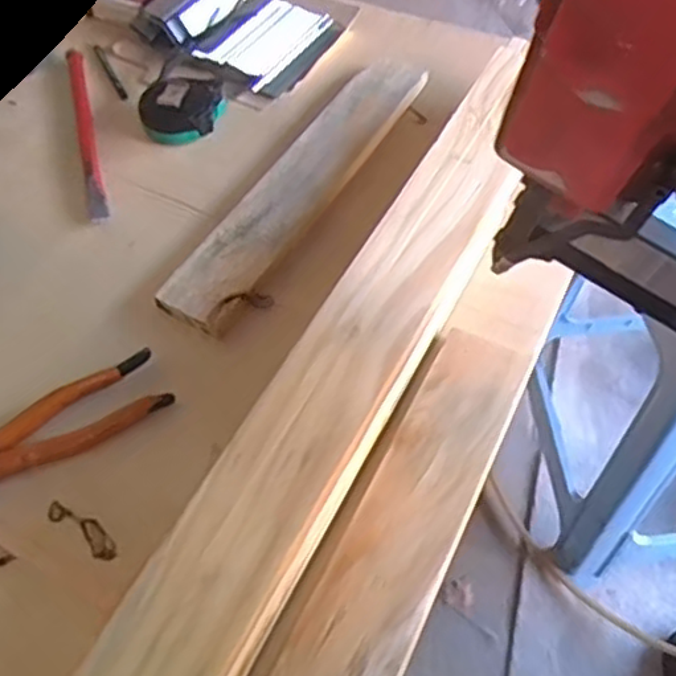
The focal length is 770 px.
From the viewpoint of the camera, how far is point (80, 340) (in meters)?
0.570

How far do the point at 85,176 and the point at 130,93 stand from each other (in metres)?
0.131

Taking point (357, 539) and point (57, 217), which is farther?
point (57, 217)

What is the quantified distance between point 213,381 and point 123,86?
36.6 centimetres

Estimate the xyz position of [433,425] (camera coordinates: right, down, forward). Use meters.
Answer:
(0.061, 0.056, 0.491)

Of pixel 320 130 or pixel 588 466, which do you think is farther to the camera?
pixel 588 466

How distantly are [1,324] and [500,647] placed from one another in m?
0.757

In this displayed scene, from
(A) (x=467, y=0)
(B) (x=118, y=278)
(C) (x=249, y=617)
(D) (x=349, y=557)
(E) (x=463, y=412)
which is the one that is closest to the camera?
(C) (x=249, y=617)

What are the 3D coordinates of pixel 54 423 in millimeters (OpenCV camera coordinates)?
(-190, 58, 512)

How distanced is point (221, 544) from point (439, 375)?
0.196 m

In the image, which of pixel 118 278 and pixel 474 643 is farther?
pixel 474 643

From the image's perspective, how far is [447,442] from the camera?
48.2 cm

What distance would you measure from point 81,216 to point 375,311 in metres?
0.289

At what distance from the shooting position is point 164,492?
494 mm

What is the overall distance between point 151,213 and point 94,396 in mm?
183

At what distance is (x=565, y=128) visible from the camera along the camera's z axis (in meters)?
0.322

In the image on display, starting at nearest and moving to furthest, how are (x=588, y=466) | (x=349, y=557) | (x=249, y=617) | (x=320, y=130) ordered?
(x=249, y=617)
(x=349, y=557)
(x=320, y=130)
(x=588, y=466)

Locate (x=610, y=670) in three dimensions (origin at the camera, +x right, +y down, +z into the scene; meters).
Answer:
(0.351, 0.427, 0.983)

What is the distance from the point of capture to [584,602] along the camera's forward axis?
102.6 cm

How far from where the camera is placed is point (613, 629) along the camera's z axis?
1.007 metres

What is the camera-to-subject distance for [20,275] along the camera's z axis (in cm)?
60.4

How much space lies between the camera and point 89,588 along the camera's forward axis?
1.504 feet

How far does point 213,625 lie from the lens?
383 mm
